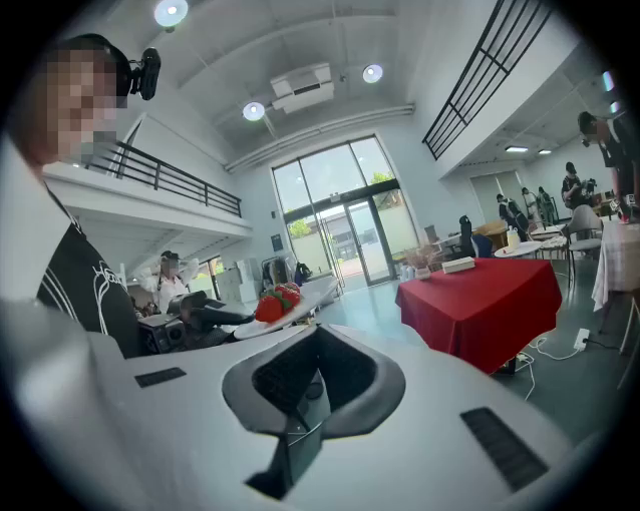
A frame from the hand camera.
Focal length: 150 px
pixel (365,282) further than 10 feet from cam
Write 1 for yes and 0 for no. 1
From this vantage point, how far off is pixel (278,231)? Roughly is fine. 14 feet
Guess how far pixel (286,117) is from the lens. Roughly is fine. 12 feet
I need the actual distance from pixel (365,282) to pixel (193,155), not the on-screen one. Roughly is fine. 19 feet
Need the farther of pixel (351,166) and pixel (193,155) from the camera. Pixel (351,166)
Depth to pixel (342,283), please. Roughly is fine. 14 feet
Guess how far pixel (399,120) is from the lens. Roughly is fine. 11 feet
